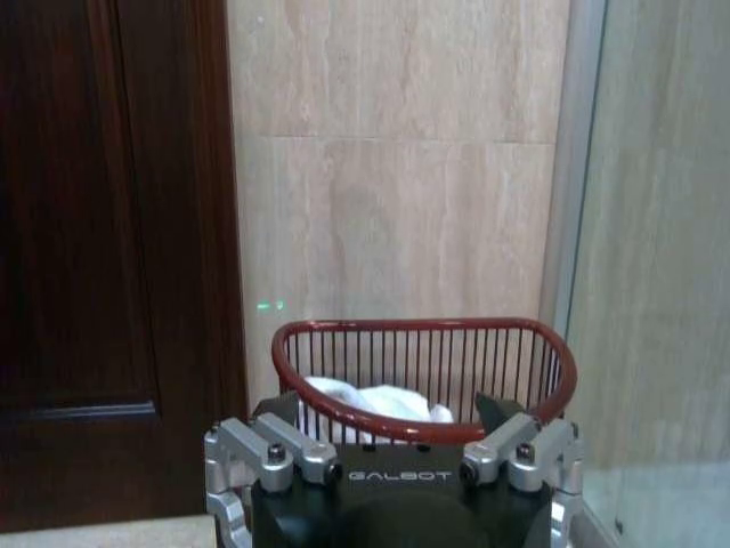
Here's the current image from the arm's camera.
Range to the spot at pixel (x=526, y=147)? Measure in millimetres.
about 558 millimetres
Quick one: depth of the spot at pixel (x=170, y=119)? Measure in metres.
about 0.591 metres
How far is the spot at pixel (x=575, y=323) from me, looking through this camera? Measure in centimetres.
about 55.8 centimetres
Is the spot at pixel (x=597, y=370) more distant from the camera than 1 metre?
nope
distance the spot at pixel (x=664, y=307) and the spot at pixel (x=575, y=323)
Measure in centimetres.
about 13.8 centimetres
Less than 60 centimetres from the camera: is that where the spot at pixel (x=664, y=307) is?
yep
